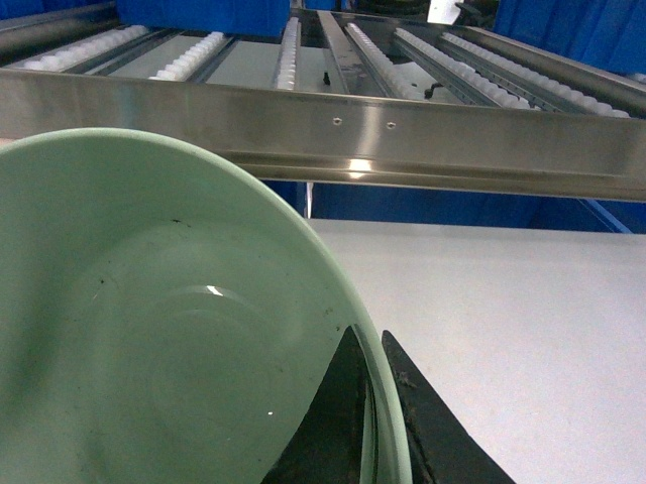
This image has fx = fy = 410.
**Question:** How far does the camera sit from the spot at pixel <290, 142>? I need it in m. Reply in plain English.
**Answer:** The estimated depth of the spot at pixel <290, 142> from the camera is 0.45 m.

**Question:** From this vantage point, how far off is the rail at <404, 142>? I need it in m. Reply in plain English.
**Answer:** The rail at <404, 142> is at a depth of 0.46 m.

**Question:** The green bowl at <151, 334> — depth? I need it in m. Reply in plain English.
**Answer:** The estimated depth of the green bowl at <151, 334> from the camera is 0.12 m.

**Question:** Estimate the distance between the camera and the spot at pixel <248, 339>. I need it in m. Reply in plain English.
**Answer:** Seen from the camera, the spot at pixel <248, 339> lies at a depth of 0.11 m.

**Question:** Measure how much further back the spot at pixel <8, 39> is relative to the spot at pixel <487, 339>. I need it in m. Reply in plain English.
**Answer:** Relative to the spot at pixel <487, 339>, the spot at pixel <8, 39> is further back by 0.14 m.

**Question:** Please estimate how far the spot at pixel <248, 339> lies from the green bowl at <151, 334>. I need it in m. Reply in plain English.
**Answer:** The straight-line distance between the spot at pixel <248, 339> and the green bowl at <151, 334> is 0.03 m.

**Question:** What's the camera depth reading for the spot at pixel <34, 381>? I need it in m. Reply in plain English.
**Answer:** The depth of the spot at pixel <34, 381> is 0.11 m.

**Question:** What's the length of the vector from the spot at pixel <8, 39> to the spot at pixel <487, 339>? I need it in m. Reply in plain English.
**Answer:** A string stretched from the spot at pixel <8, 39> to the spot at pixel <487, 339> would measure 0.78 m.

